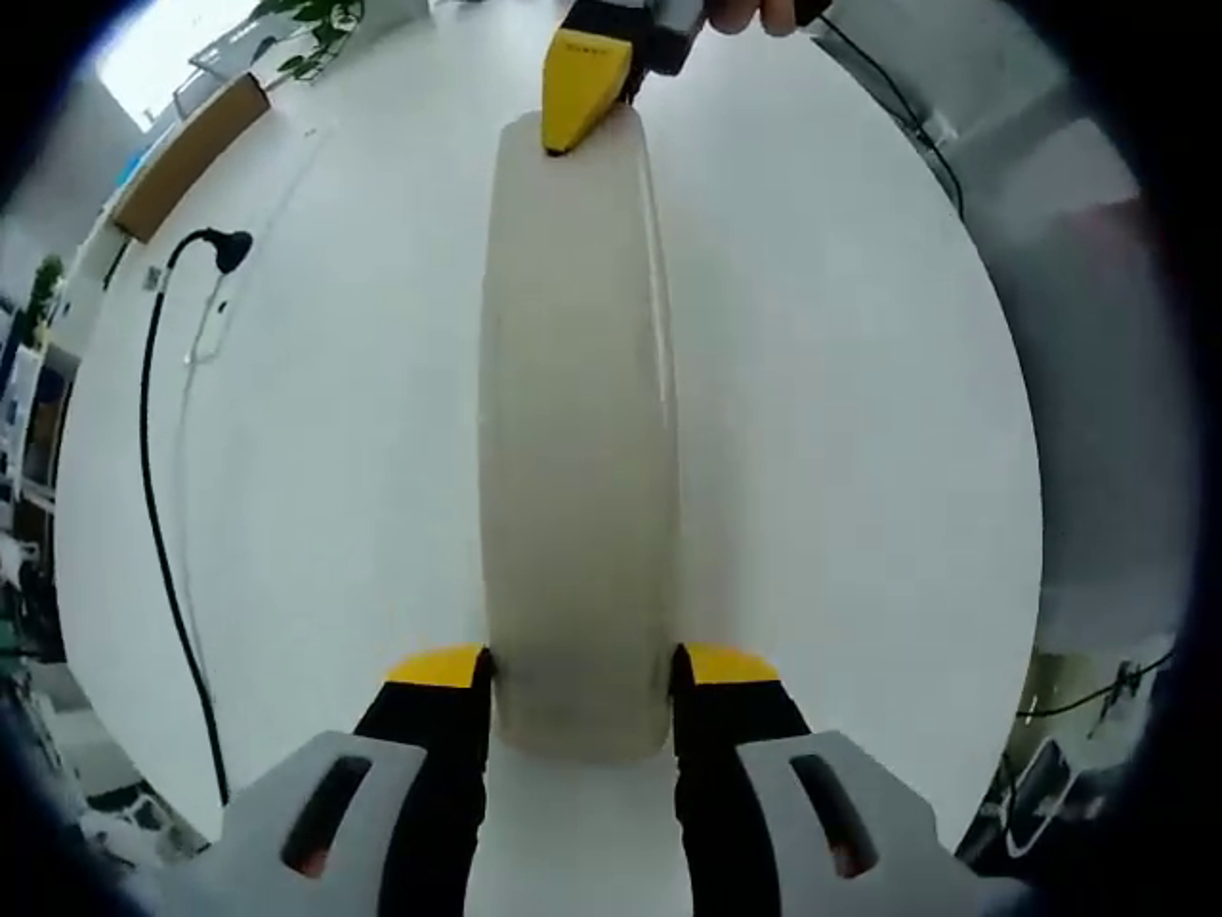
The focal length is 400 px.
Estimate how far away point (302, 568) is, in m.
0.151
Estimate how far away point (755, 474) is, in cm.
15.4
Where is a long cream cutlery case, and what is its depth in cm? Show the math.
Position in the image: (575, 423)
Opposite edges: (480, 433), (674, 433)
Apparent size = 674 - 480 = 194 px
True size ≈ 5.4 cm
Distance from the camera = focal length · true size / apparent size = 400 · 5.4 / 194 = 11.1 cm
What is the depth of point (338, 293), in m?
0.177
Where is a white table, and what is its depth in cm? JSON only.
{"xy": [858, 423], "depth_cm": 15.9}
